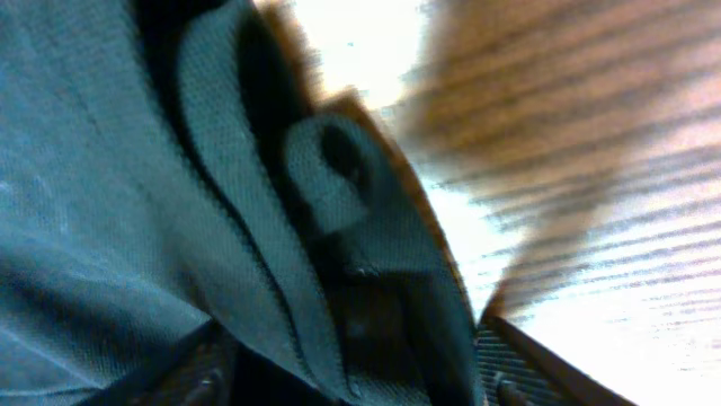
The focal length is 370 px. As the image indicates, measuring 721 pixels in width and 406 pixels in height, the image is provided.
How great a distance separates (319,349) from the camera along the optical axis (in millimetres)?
78

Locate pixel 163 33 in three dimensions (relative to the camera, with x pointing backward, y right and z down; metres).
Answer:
(-0.058, -0.031, -0.027)

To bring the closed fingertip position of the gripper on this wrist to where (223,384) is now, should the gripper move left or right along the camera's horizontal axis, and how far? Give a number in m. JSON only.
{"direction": "left", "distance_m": 0.032}

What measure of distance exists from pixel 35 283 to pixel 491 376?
0.398ft

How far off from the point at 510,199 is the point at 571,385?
0.03m

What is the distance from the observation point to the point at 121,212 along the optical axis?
0.08 meters

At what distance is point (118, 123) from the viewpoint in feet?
0.21

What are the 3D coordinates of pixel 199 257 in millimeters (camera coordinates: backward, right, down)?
(-76, -33, 12)

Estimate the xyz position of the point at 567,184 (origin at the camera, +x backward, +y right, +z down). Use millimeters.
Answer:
(-68, 40, -3)

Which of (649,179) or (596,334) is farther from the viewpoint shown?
(596,334)

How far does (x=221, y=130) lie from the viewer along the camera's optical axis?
6.2cm

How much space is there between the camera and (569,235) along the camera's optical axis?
7.5 centimetres

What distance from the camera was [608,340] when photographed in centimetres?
9.0

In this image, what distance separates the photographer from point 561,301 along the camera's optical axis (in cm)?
8.6

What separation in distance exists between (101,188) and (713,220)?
0.12 meters

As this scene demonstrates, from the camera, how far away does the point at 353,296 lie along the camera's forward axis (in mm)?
81

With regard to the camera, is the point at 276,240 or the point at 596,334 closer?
the point at 276,240

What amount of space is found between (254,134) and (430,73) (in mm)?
32

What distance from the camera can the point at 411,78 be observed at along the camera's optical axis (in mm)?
63

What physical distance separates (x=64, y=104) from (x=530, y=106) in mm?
83

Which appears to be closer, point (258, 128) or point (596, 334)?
point (258, 128)

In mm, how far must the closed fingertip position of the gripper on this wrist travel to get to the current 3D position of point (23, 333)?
93

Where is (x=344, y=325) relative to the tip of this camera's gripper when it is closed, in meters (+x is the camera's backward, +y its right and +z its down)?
(0.015, -0.003, -0.008)
